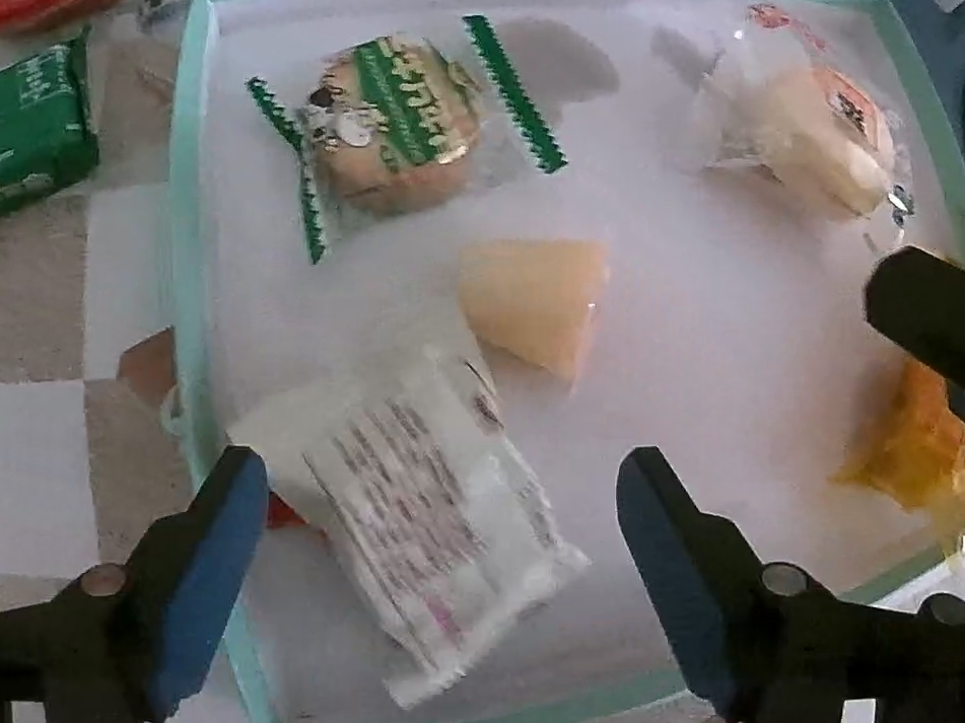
- Someone sees this photo directly on a screen. Which half, right or left, should they look at to find the green packet at 0,148?
[A] left [B] right
- A
- Copying the photo's arrangement of the white snack packet at 431,513 and the green packet at 0,148 onto a shelf, which side would the green packet at 0,148 occupy, right or left?
[A] right [B] left
- B
- Ranking the objects by how close they appear to the image's bottom edge, closest first, does the jelly cup rank above the green packet at 0,148?
[A] no [B] yes
- B
- With y pointing up, when moving the mouse from the jelly cup to the green-wrapped biscuit, is the vertical offset positive or negative?
[A] negative [B] positive
- B
